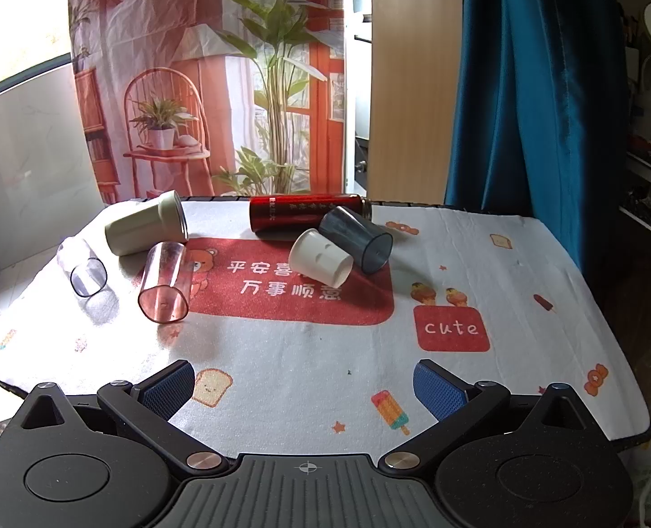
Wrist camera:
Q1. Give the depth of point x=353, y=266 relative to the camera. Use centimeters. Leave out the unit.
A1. 49.2

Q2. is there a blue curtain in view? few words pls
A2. Yes, on the right

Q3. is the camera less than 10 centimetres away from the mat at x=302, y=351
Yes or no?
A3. no

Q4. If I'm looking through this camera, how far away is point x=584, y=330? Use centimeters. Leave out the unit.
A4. 37.5

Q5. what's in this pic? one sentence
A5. Several cups and a dark red cylinder lie on their sides on a white cloth with cartoon food prints, with a black gripper in front and a blue curtain and a printed plant-and-chair backdrop behind.

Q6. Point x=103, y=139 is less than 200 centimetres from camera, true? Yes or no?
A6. yes

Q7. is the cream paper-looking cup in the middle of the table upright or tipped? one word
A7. Tipped

